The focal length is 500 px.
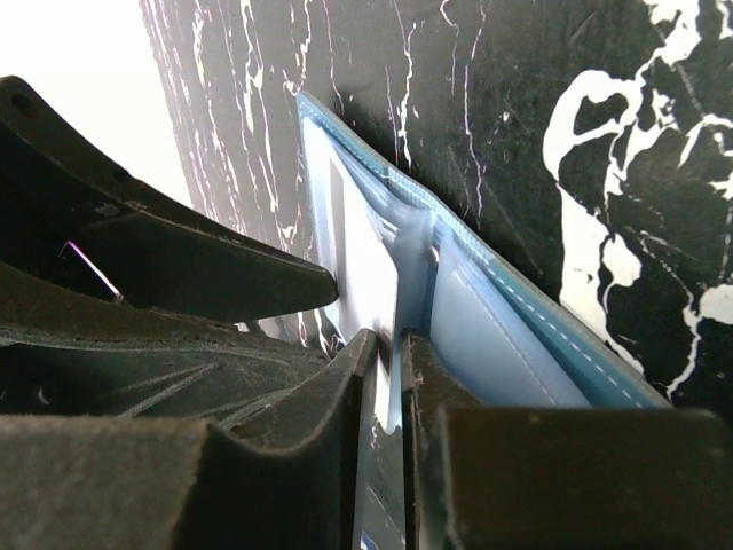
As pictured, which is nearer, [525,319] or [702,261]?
[702,261]

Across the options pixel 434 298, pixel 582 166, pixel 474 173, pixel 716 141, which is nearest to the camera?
pixel 716 141

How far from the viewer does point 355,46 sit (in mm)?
142

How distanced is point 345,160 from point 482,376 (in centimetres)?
7.9

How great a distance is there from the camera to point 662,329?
0.076 meters

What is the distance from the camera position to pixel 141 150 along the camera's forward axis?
0.596 metres

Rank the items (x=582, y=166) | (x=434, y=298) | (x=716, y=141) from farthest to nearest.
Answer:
1. (x=434, y=298)
2. (x=582, y=166)
3. (x=716, y=141)

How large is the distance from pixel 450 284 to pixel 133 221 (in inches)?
4.23

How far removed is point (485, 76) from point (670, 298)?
2.16 inches

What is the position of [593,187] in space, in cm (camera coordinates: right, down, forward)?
(3.9, -1.5, 8.1)

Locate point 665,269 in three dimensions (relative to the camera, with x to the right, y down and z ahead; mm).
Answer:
(46, -1, 73)

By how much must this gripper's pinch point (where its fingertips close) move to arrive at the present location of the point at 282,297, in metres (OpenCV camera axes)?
(-0.037, -0.011, 0.040)

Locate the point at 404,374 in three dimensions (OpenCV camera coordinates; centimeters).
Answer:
(0.9, 2.2, 11.1)

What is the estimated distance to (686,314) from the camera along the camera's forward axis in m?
0.071

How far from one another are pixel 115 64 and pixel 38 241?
0.473 m

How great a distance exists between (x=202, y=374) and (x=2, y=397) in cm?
4.7

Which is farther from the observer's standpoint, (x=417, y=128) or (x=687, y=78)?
(x=417, y=128)

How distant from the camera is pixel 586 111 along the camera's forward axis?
7.8cm

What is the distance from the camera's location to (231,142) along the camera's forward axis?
0.323 meters

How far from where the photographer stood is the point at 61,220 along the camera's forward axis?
0.548 ft

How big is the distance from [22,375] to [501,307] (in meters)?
0.126

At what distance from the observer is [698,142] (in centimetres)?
6.3

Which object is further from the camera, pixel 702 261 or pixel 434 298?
pixel 434 298

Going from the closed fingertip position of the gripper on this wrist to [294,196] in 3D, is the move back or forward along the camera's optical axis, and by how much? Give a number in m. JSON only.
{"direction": "forward", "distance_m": 0.085}

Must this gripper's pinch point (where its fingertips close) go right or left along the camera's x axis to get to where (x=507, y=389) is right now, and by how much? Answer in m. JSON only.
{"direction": "right", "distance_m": 0.025}

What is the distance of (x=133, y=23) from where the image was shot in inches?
21.51

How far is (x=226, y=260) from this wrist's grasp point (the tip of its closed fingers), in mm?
66
